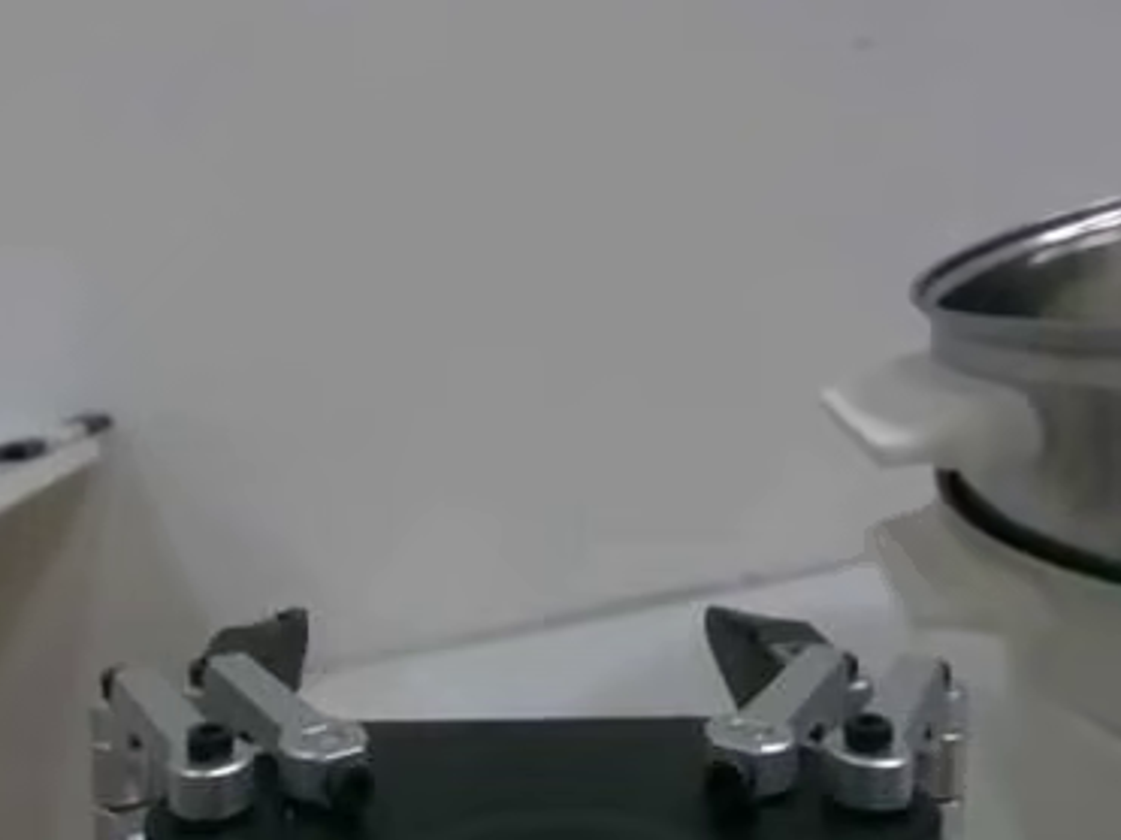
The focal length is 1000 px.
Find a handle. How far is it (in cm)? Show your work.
Position in the image: (926, 415)
Opposite edges: (825, 407), (1034, 416)
Size in pixels = sqrt((1034 - 825)^2 + (416 - 407)^2) = 209 px
Physical size ≈ 6.8 cm
Depth = focal length * physical size / size in pixels = 1000 * 6.8 / 209 = 32.5 cm
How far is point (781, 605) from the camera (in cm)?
62.6
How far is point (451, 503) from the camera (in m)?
0.684
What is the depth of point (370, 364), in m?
0.672
